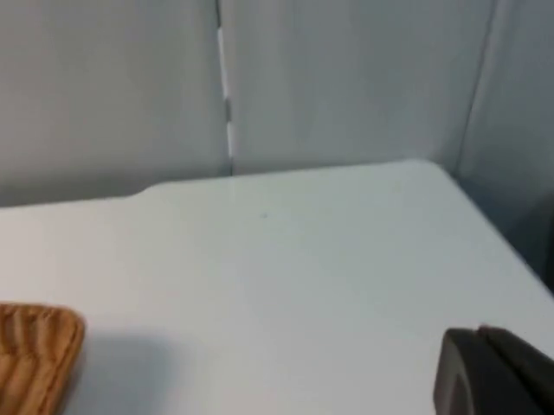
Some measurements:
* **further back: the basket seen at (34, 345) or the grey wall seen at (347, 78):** the grey wall
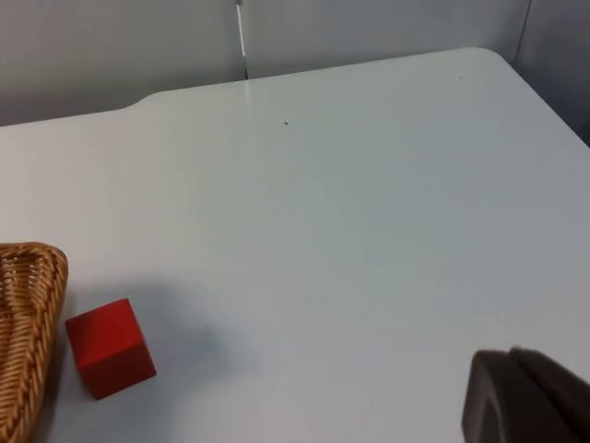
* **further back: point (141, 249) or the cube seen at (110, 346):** point (141, 249)
